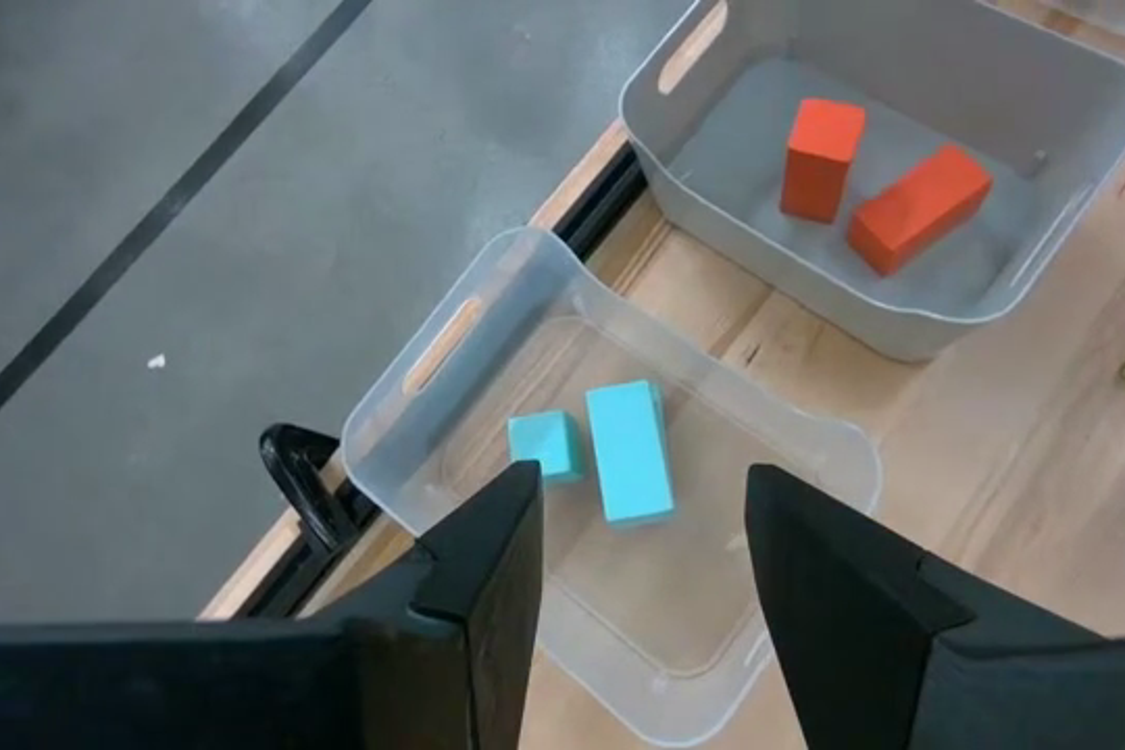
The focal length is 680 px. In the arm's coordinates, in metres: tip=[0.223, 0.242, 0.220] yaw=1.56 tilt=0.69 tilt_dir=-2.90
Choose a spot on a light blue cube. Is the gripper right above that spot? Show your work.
Light blue cube: at (544, 434)
Where the gripper would land: (721, 568)
Error right in the picture ~ -0.078 m
Error up in the picture ~ 0.060 m
Picture right, in the arm's axes = (cos(yaw), sin(yaw)) = (cos(1.56), sin(1.56)) = (0.011, 1.000)
Picture up, in the arm's axes = (-sin(yaw), cos(yaw)) = (-1.000, 0.011)
Move = error right * picture right + error up * picture up = -0.078 * (0.011, 1.000) + 0.060 * (-1.000, 0.011) = (-0.061, -0.077) m
New position = tip + move = (0.223, 0.242) + (-0.061, -0.077) = (0.162, 0.165) m
Length of the move = sqrt((-0.061)**2 + (-0.077)**2) = 0.098 m
Lined up (within 0.02 m)? 0.098 >= 0.02, so no
